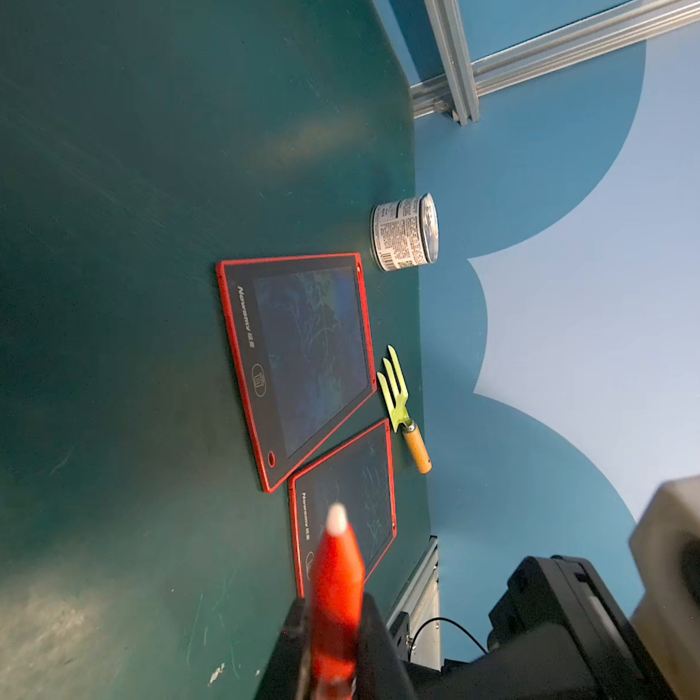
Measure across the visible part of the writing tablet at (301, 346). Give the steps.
True size ≈ 14.2 cm
Edges: (287, 258), (317, 448)
Size in the image = √((317 − 287)² + (448 − 258)²) = 192 px
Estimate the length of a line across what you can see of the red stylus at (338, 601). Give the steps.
True size ≈ 1.1 cm
Edges: (309, 600), (361, 603)
Size in the image = √((361 − 309)² + (603 − 600)²) = 52 px
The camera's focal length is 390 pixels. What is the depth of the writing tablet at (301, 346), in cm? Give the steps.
Depth = focal length × true size ÷ size in the image = 390 × 14.2 ÷ 192 = 28.8 cm
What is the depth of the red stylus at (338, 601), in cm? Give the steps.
Depth = focal length × true size ÷ size in the image = 390 × 1.1 ÷ 52 = 8.3 cm
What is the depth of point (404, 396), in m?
0.533
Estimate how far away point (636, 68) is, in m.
0.528
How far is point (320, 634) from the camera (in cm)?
8.0
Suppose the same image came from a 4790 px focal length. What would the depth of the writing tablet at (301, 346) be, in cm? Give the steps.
Depth = focal length × true size ÷ size in the image = 4790 × 14.2 ÷ 192 = 354.3 cm
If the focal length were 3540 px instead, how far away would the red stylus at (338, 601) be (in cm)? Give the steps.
Depth = focal length × true size ÷ size in the image = 3540 × 1.1 ÷ 52 = 74.9 cm
